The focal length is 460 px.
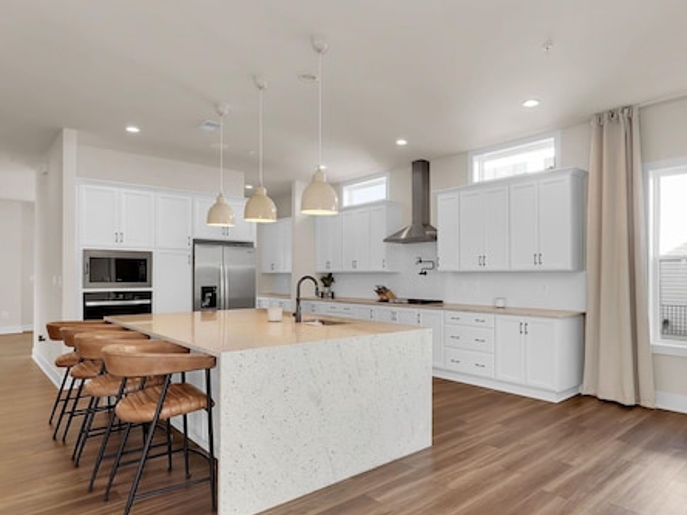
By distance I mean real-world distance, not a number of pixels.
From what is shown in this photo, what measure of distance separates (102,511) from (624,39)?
4.32m

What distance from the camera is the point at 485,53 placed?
3265 millimetres

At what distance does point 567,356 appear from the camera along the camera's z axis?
4.37 m

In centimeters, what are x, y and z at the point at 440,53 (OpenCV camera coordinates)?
(72, -149, 331)

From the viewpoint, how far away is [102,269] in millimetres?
5788

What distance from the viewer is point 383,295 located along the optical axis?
6.73 m

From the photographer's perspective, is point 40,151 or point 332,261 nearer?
point 40,151

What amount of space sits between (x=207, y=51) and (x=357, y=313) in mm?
4144

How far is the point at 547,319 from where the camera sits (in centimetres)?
436

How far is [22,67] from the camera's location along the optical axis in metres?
3.84

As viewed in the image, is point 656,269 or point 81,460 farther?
point 656,269

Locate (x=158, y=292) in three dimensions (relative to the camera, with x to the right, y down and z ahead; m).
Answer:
(-2.36, 0.46, 6.23)

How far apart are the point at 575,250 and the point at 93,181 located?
5628 millimetres

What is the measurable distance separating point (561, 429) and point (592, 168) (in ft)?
8.58

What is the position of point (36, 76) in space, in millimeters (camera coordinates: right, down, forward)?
(-2423, -1445, 3998)

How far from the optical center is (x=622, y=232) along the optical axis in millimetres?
4113

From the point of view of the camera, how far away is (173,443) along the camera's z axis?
3587 mm

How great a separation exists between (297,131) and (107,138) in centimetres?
225

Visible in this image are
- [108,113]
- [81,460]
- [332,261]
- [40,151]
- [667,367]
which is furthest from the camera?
[332,261]

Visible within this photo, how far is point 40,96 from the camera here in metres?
4.44

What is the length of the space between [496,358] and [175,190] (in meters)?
4.71

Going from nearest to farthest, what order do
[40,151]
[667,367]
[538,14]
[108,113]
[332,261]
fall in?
[538,14] → [667,367] → [108,113] → [40,151] → [332,261]

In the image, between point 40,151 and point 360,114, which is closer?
point 360,114
